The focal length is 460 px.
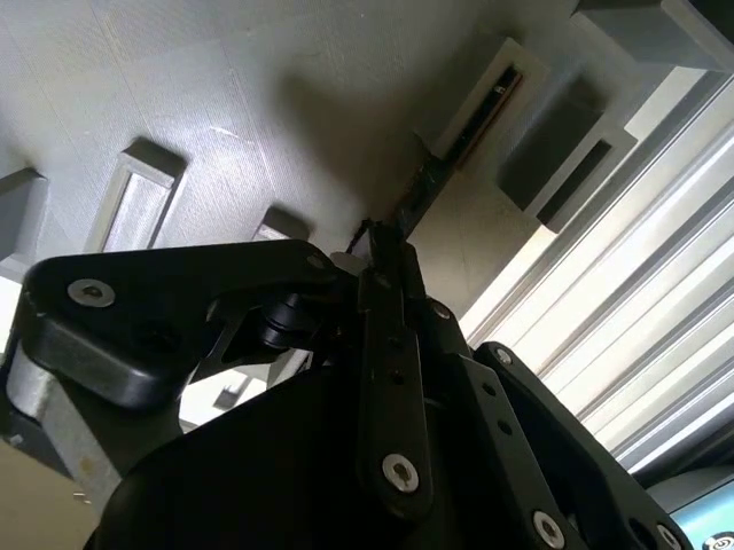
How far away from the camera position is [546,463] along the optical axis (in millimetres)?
93

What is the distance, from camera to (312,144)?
14.6 cm

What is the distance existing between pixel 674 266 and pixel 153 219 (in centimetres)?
20.4

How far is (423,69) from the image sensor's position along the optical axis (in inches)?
5.40

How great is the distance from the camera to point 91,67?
5.17 inches

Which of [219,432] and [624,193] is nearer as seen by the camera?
[219,432]

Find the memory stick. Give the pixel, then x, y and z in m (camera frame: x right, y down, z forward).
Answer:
[431, 183], at (0.022, -0.030, 0.151)

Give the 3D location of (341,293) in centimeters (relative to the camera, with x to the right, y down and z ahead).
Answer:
(-0.6, 0.5, 11.1)

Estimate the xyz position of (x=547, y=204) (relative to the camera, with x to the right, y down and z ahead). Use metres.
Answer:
(0.058, -0.022, 0.144)

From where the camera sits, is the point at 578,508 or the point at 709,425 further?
the point at 709,425

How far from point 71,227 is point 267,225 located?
68 mm

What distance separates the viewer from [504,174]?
154mm

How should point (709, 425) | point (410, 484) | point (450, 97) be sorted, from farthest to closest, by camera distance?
point (709, 425) → point (450, 97) → point (410, 484)

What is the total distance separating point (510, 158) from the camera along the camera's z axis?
0.15m

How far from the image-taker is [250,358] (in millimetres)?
101

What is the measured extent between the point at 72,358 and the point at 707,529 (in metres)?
0.28

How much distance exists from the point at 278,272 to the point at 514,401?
0.199 feet

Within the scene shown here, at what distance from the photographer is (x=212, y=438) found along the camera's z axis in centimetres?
6.4
